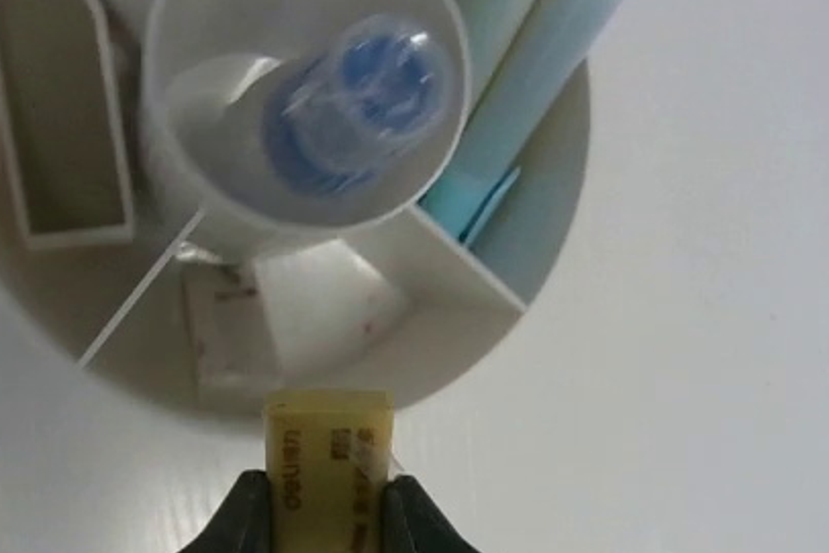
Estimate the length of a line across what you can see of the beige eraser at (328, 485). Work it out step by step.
Physical size: about 2.0 cm
Endpoints: (272, 485), (384, 485)
Size in pixels = 384 - 272 = 112 px
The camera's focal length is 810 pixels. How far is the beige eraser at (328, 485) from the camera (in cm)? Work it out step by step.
Depth = focal length * physical size / size in pixels = 810 * 2.0 / 112 = 14.5 cm
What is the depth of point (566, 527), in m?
0.312
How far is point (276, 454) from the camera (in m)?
0.140
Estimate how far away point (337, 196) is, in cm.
15.8
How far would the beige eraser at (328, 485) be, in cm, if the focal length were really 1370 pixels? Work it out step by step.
Depth = focal length * physical size / size in pixels = 1370 * 2.0 / 112 = 24.5 cm
